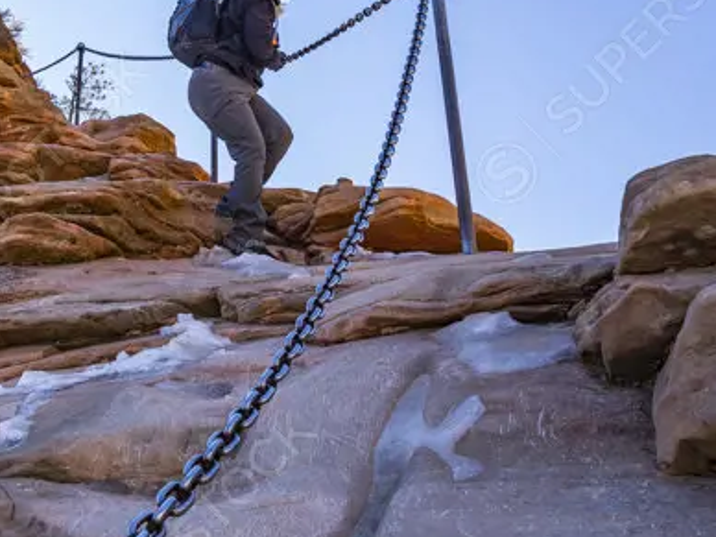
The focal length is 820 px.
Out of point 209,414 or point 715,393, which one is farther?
point 209,414

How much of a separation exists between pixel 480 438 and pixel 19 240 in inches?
211

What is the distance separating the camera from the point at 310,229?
9300 millimetres

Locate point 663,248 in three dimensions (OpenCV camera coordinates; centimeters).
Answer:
(126, -9, 402)

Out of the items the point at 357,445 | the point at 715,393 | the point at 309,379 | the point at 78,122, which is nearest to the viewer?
the point at 715,393

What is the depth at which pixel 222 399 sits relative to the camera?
4.41 meters

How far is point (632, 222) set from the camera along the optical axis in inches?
161

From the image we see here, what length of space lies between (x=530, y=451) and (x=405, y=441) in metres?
0.56

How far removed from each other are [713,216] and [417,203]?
20.4 feet

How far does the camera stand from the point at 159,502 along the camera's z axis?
200 centimetres

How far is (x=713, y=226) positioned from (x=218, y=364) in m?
2.68

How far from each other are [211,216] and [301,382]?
4848 mm

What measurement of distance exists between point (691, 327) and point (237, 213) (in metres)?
6.01

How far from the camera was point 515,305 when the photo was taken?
16.7 ft

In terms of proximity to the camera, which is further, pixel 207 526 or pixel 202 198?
pixel 202 198

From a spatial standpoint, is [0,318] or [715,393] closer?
[715,393]

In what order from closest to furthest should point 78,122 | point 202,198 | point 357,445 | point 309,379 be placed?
point 357,445
point 309,379
point 202,198
point 78,122

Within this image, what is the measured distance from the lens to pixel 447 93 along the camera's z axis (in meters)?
7.77

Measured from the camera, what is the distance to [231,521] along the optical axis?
3316mm

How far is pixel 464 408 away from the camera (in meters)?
4.00

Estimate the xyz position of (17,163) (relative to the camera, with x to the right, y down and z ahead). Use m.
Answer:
(-4.32, -1.35, 9.78)

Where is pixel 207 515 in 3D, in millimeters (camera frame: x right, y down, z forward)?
(-627, 1022, 3343)

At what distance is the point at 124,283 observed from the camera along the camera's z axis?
6800 millimetres
